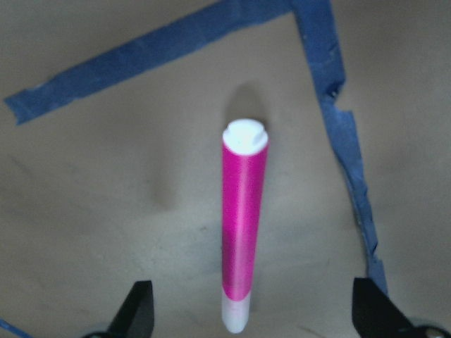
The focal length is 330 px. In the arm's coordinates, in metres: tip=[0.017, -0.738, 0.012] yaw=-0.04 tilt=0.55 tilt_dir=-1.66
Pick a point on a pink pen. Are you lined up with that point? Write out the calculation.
Pink pen: pixel (244, 136)
Going straight down, the gripper lands at: (251, 287)
Offset right in the picture ≈ -0.005 m
Offset up in the picture ≈ 0.088 m
Picture right, in the arm's axes = (cos(yaw), sin(yaw)) = (cos(-0.04), sin(-0.04)) = (0.999, -0.040)
Picture up, in the arm's axes = (-sin(yaw), cos(yaw)) = (0.040, 0.999)
Move = offset right × picture right + offset up × picture up = -0.005 × (0.999, -0.040) + 0.088 × (0.040, 0.999) = (-0.001, 0.088) m
Target = tip + move = (0.017, -0.738) + (-0.001, 0.088) = (0.016, -0.650) m
Distance to move = √((-0.001)² + 0.088²) = 0.088 m
Lined up (within 0.02 m)? 0.088 ≥ 0.02, so no
